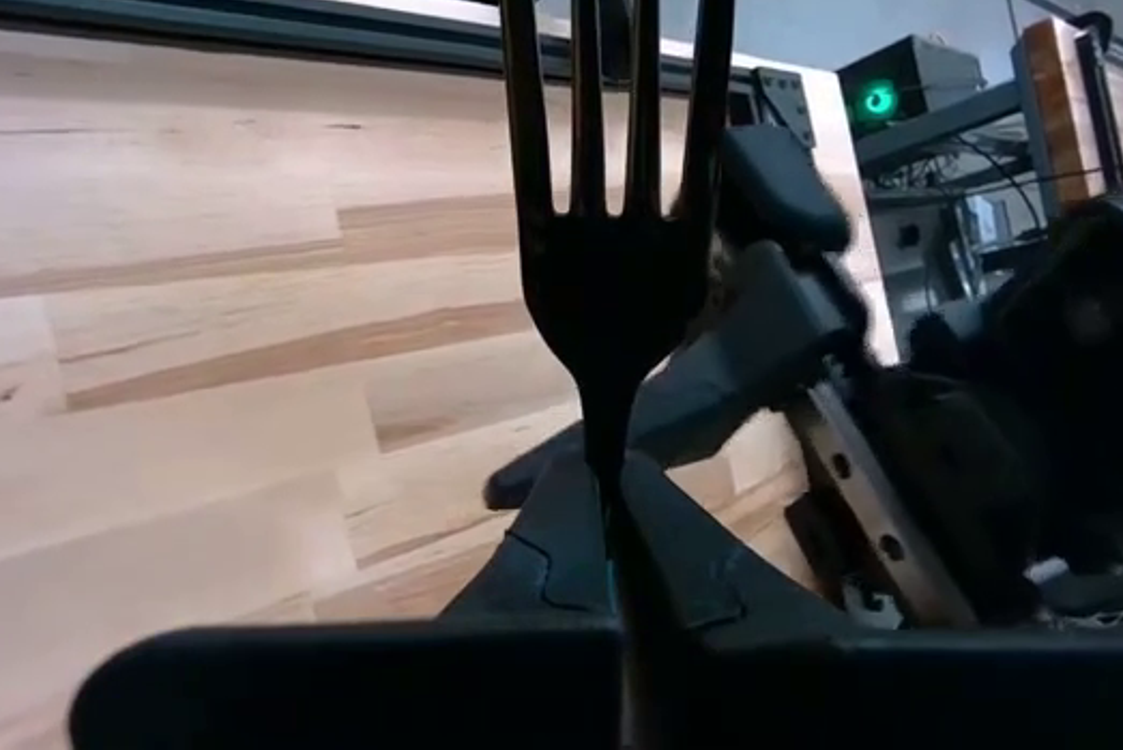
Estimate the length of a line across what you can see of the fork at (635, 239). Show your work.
True size ≈ 2.5 cm
Edge pixels: (518, 239), (709, 239)
Apparent size = 709 - 518 = 191 px
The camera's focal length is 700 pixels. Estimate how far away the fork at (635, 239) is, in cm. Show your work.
Depth = focal length · true size / apparent size = 700 · 2.5 / 191 = 9.2 cm
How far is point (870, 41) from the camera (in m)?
2.757
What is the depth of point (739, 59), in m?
0.518
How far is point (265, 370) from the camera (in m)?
0.290
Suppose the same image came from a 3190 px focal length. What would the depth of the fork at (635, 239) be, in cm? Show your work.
Depth = focal length · true size / apparent size = 3190 · 2.5 / 191 = 41.8 cm
